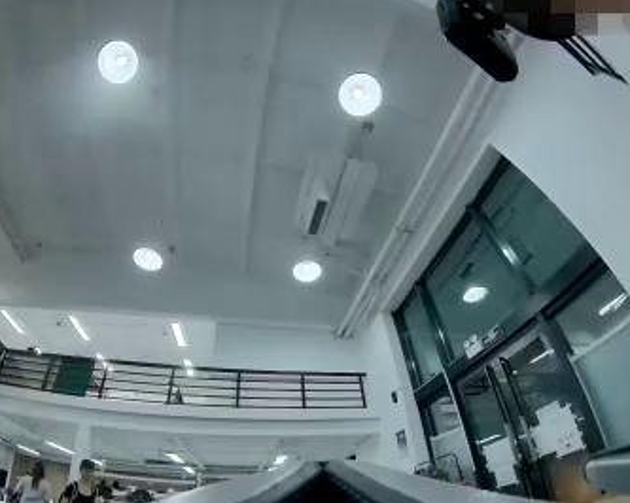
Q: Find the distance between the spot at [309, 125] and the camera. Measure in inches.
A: 173.7
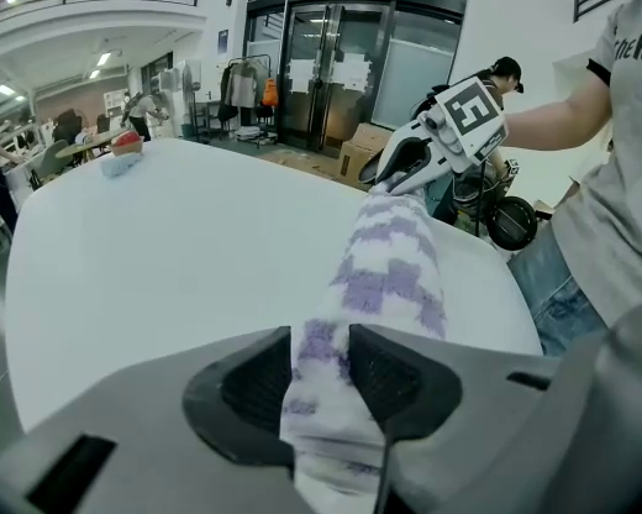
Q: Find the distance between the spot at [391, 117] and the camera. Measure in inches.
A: 128.6
